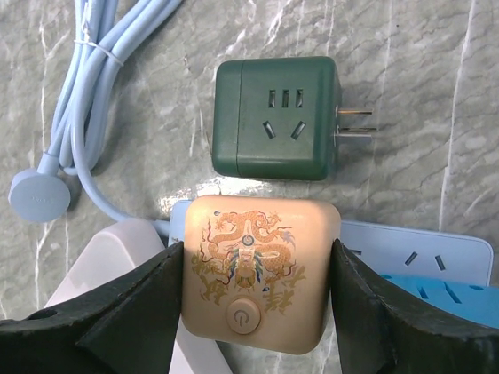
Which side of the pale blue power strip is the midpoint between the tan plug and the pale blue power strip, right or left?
left
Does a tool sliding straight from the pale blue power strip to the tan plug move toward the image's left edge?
yes
